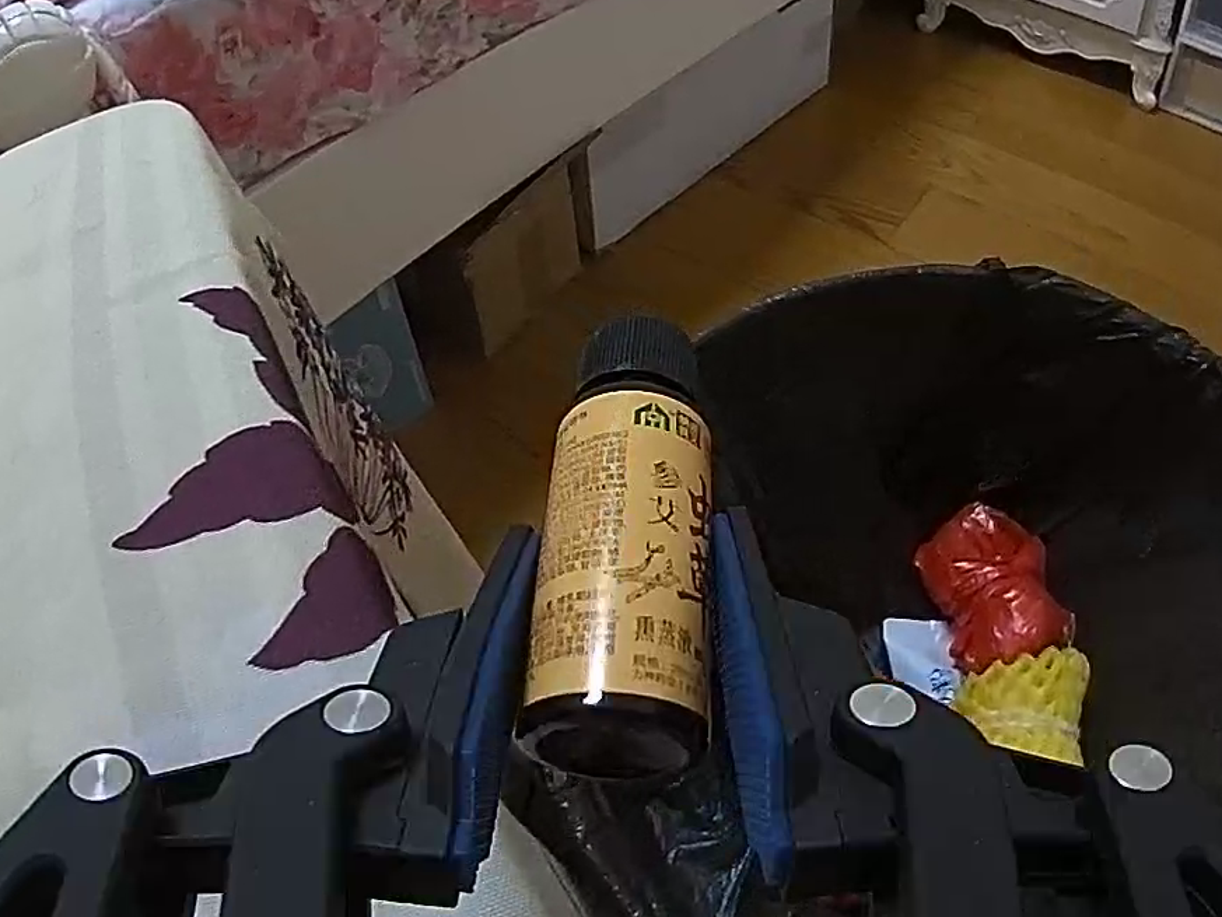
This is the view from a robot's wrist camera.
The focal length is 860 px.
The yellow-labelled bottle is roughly 2.2 cm across.
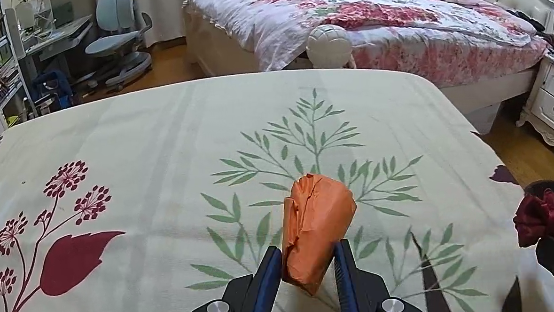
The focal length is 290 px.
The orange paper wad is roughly 2.4 cm across.
